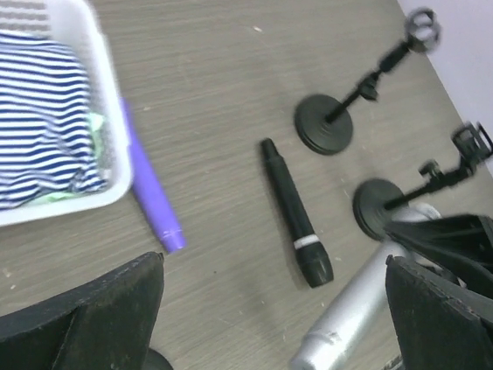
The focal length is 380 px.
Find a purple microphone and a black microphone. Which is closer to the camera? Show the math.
Purple microphone: pixel (157, 209), depth ≈ 47.6 cm
Black microphone: pixel (311, 256), depth ≈ 53.4 cm
Depths: 47.6 < 53.4
Closer: purple microphone
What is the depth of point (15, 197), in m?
0.39
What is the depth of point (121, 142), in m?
0.41
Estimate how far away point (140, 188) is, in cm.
47.6
